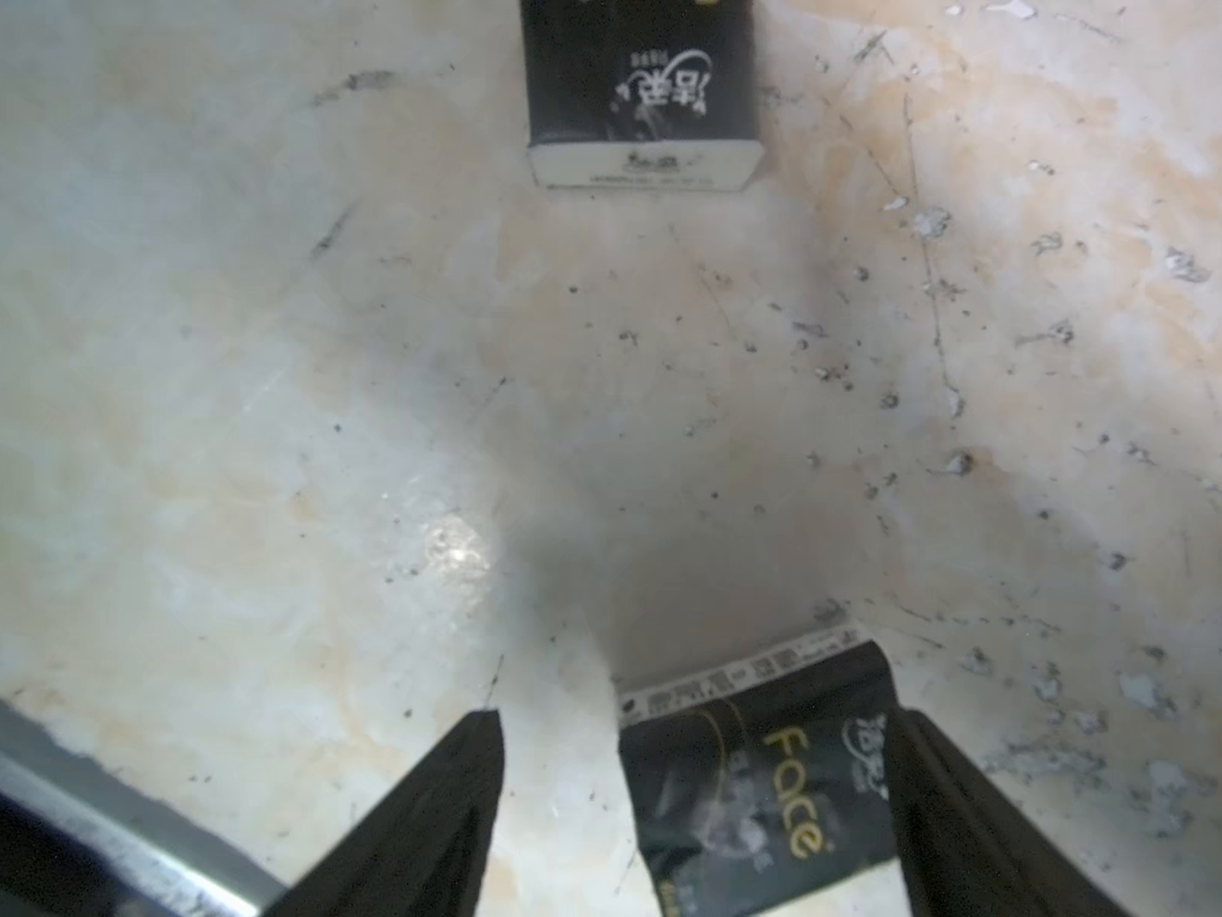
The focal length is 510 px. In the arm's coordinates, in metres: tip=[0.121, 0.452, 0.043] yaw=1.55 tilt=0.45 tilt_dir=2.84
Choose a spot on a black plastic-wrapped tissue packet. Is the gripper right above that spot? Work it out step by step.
Black plastic-wrapped tissue packet: at (757, 792)
Where the gripper would land: (664, 690)
Error right in the image: about 0.018 m
Error up in the image: about -0.017 m
Image right, in the arm's axes = (cos(yaw), sin(yaw)) = (cos(1.55), sin(1.55)) = (0.021, 1.000)
Image up, in the arm's axes = (-sin(yaw), cos(yaw)) = (-1.000, 0.021)
Move = error right * image right + error up * image up = 0.018 * (0.021, 1.000) + (-0.017) * (-1.000, 0.021) = (0.017, 0.018) m
New position = tip + move = (0.121, 0.452) + (0.017, 0.018) = (0.138, 0.470) m
Distance to move = sqrt(0.017^2 + 0.018^2) = 0.025 m
Lined up (within 0.02 m)? 0.025 >= 0.02, so no
